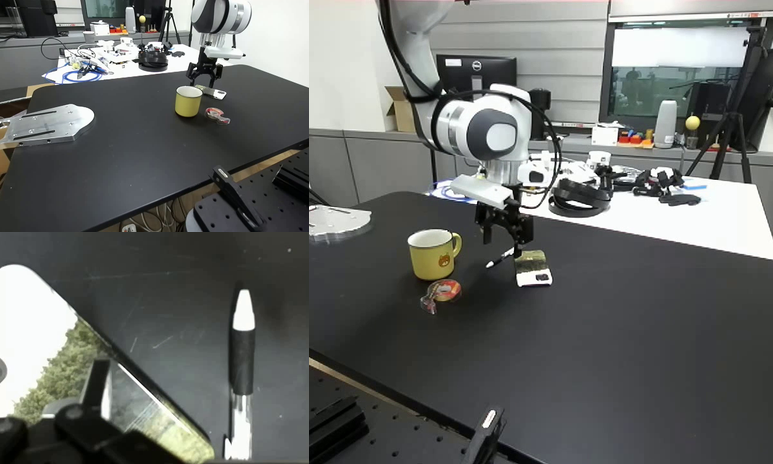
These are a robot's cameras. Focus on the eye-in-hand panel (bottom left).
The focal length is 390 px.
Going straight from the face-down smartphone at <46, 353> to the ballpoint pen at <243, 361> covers 9.6 cm.
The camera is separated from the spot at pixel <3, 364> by 18.7 cm.
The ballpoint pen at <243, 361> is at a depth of 19.8 cm.
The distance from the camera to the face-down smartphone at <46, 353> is 18.7 cm.
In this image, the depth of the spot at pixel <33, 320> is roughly 18.2 cm.
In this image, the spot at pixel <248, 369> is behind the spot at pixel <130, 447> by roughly 10.6 cm.
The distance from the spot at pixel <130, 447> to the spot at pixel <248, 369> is 11.9 cm.
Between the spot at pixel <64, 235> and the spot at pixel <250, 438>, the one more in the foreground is the spot at pixel <64, 235>.
